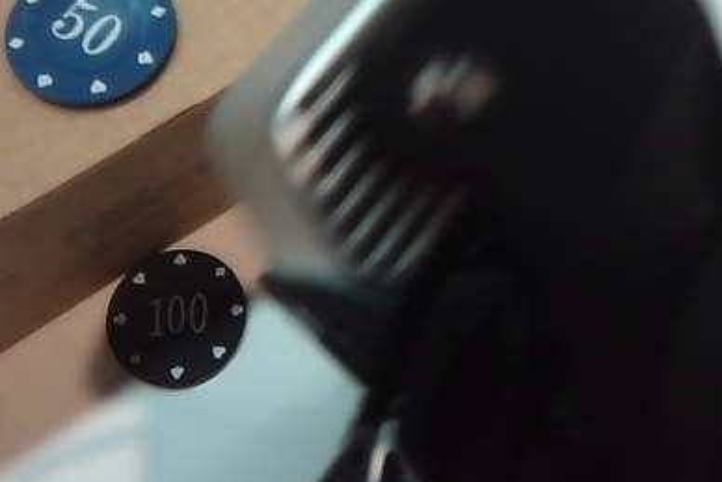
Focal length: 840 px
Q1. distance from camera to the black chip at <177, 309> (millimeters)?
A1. about 245 millimeters

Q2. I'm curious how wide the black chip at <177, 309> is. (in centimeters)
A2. about 3.9 centimeters

